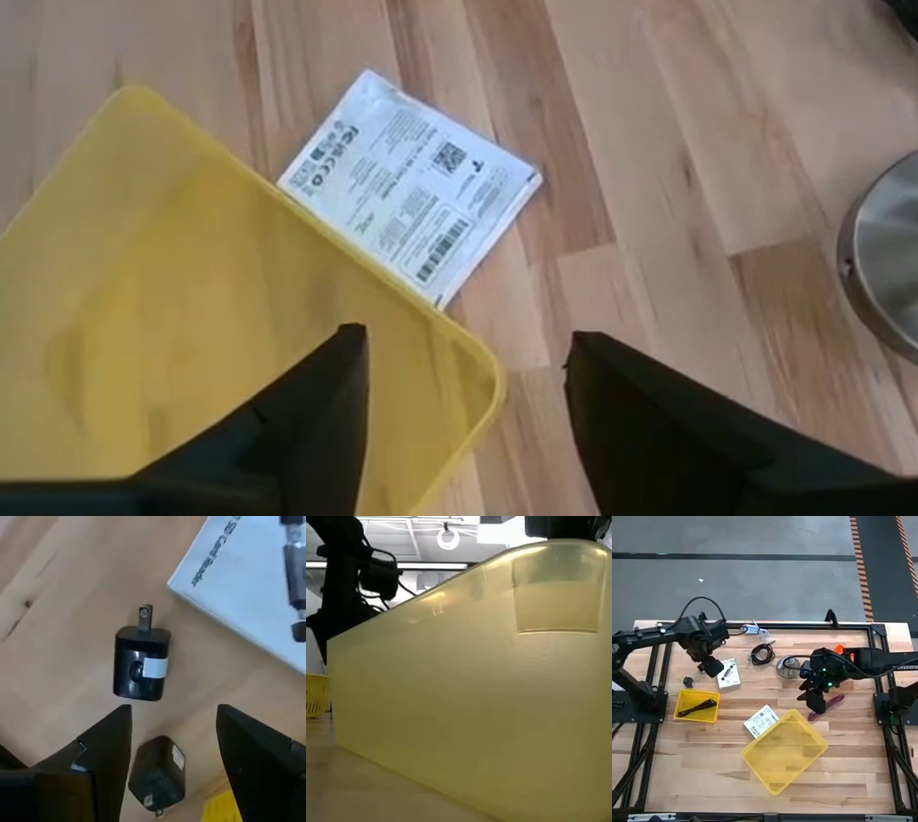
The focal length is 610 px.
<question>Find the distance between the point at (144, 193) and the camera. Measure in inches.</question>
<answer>13.8 inches</answer>
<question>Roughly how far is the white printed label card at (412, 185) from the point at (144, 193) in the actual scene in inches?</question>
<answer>6.6 inches</answer>
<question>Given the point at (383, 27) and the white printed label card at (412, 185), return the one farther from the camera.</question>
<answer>the point at (383, 27)</answer>
